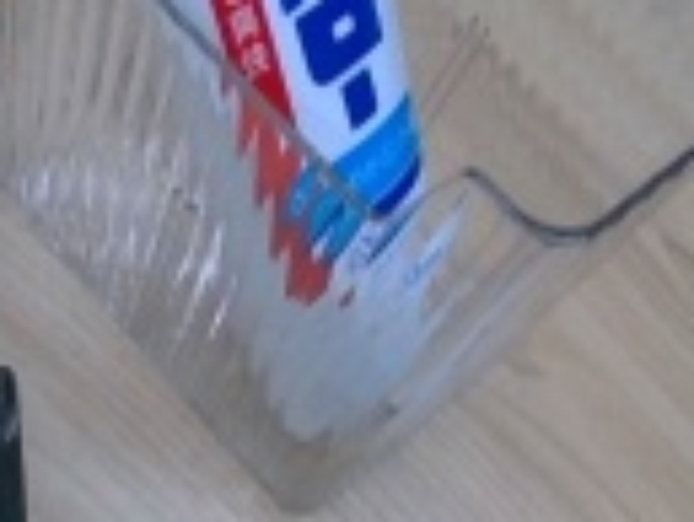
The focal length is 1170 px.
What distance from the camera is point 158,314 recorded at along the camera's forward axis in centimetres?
22.2

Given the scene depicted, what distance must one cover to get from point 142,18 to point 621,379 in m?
0.150

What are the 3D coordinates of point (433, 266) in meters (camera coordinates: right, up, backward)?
(0.011, -0.001, -0.159)

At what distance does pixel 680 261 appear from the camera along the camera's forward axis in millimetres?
302

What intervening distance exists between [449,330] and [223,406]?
0.222ft

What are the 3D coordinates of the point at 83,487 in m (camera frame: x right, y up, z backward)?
(-0.050, -0.043, -0.216)

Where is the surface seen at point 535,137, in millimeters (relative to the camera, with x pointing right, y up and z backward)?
(40, 26, -255)

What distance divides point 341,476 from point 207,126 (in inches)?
2.84

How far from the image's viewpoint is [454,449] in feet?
0.815

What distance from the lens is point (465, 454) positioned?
249mm

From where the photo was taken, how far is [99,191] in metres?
0.213

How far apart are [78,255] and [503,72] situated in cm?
9.6

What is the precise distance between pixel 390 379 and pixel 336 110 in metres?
0.044

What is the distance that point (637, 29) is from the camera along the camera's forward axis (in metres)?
0.226

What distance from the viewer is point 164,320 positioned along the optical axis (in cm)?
22.0

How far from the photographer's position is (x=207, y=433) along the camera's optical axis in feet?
0.757

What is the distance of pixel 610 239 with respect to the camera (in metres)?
0.151
